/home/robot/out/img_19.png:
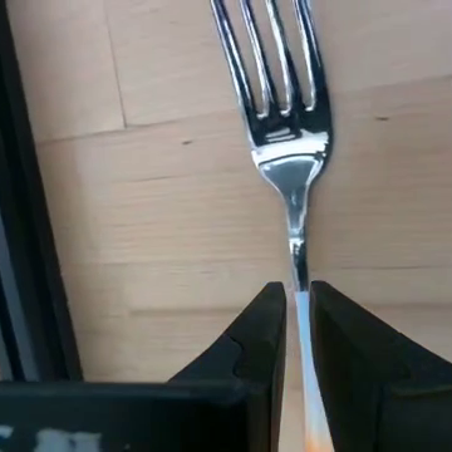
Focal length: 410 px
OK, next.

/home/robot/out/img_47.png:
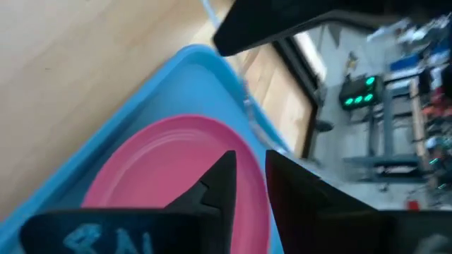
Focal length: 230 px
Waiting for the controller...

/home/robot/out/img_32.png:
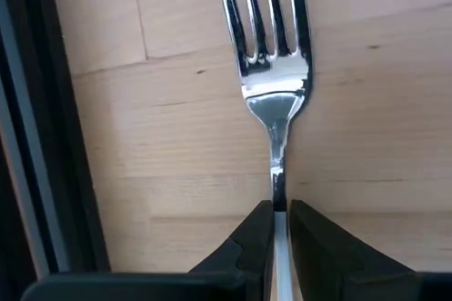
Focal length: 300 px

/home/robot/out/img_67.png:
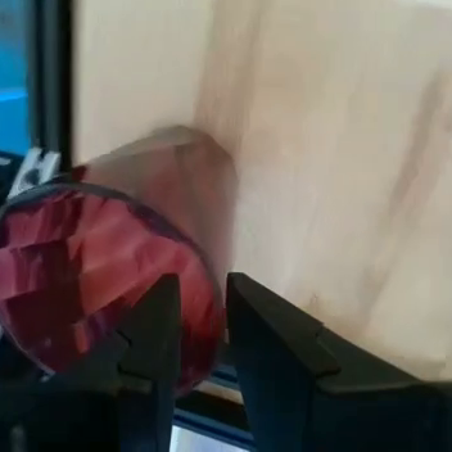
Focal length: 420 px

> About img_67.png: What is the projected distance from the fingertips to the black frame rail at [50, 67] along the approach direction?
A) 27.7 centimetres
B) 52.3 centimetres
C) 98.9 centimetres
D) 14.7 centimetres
D)
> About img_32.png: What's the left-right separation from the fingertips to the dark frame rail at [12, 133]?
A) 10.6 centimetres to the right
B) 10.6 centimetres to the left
B)
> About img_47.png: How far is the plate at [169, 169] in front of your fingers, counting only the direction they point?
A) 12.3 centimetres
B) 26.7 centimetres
A)
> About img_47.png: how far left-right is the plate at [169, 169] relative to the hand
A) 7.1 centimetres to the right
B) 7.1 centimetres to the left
B)
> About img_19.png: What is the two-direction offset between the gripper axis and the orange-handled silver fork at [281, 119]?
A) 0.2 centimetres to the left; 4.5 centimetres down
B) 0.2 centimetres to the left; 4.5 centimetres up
B)
